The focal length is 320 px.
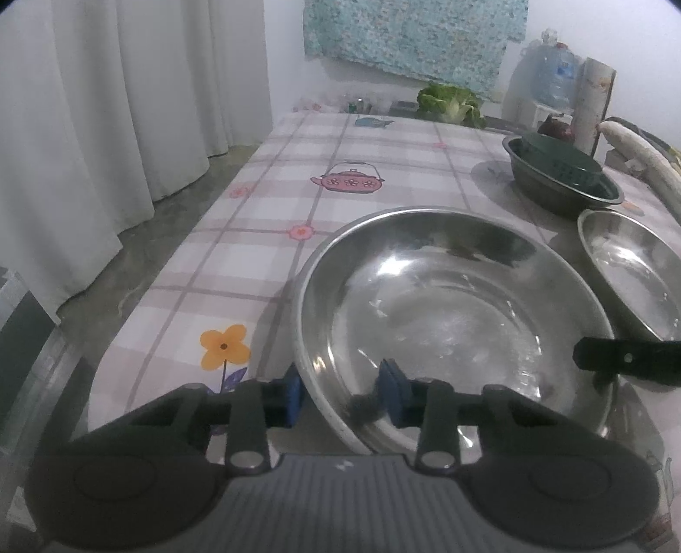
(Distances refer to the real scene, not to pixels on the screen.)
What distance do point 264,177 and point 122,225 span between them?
3.533 feet

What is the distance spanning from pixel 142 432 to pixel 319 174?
31.7 cm

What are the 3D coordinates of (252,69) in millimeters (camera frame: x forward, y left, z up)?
(1359, 449, 1059)

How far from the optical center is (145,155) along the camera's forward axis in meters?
1.054

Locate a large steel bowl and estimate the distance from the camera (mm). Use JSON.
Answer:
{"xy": [452, 315], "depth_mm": 193}

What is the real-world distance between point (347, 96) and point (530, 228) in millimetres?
1977

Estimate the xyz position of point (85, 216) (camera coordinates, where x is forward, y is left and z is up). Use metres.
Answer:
(0.816, 0.848, 0.208)

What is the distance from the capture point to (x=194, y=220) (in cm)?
113.8

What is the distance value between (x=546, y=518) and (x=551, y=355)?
16.2 centimetres

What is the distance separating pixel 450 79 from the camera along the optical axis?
169.5 cm

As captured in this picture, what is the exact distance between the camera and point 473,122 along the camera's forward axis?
603 mm

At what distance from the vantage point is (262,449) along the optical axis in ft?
0.207

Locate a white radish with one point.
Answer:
(648,161)

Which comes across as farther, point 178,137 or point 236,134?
point 236,134

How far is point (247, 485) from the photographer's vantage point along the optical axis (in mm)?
50

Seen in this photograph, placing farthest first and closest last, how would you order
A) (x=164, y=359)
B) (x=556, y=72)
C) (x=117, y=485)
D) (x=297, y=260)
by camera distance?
(x=556, y=72) > (x=297, y=260) > (x=164, y=359) > (x=117, y=485)

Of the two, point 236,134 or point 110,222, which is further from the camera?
point 236,134

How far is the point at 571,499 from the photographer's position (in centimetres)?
3.6

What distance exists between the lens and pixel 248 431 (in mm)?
70
